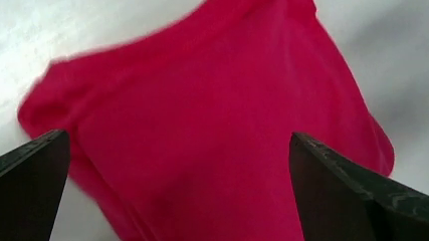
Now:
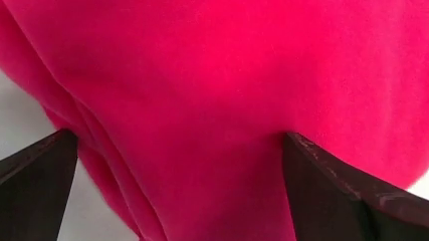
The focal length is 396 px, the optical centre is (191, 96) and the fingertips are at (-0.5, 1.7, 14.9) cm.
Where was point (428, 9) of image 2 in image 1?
[316, 124]
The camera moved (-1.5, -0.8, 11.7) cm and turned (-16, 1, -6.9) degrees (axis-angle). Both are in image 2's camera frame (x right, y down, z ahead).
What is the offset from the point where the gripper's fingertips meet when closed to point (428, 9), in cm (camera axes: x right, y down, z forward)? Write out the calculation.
Same point in image 1: (316, 124)
Lens distortion: small
With the camera's turn undone = (316, 124) rotated by (16, -1, 6.9) degrees = (313, 27)
Shift in x = 313 - 428 = -115 px
Pixels from centre = 313 - 191 = 122 px
Depth = (focal length * move right - pixels from centre * move ahead) / shift = (396 * (-1.5) - 122 * 11.7) / (-115) = (-594 - 1427.4) / (-115) = -2021.4 / (-115) = 17.6 cm
Right of the camera: about 10.7 cm
Down from the camera: about -3.9 cm
Offset = (right, down, depth) - fingertips = (10.7, -3.9, 17.6) - (-0.5, 1.7, 14.9) = (11.2, -5.6, 2.7) cm
Would closing now pinch that exact spot? no
